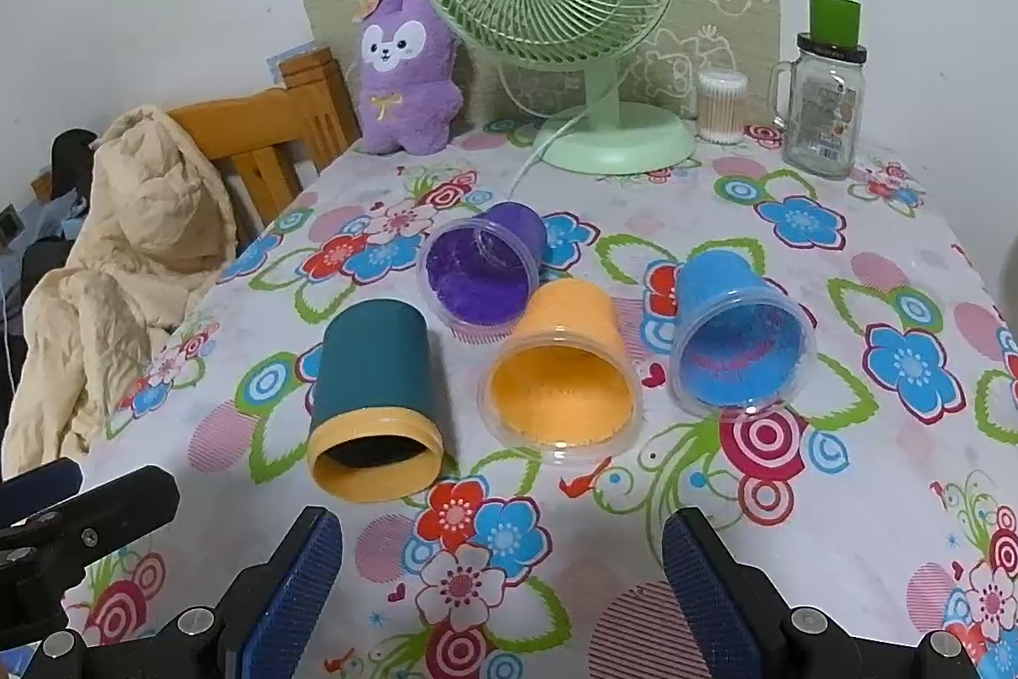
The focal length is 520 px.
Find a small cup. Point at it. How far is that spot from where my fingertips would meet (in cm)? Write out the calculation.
Where the fingertips would meet: at (504, 522), depth ≈ 12.9 cm
Small cup: at (380, 463), depth ≈ 27.3 cm
Ahead = object depth − fingertip depth = 27.3 − 12.9 = 14.4 cm
Right of the fingertips ≈ -6.6 cm
Down from the fingertips ≈ 0.8 cm
Straight-line distance = √(ahead² + right² + down²) = √(14.4² + (-6.6)² + 0.8²) = 15.9 cm
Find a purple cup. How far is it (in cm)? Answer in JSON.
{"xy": [479, 265], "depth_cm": 37.0}
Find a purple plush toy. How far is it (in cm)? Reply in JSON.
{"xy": [409, 94], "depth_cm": 51.9}
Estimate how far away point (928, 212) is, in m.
0.363
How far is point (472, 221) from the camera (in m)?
0.291
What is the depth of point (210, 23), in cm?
55.5
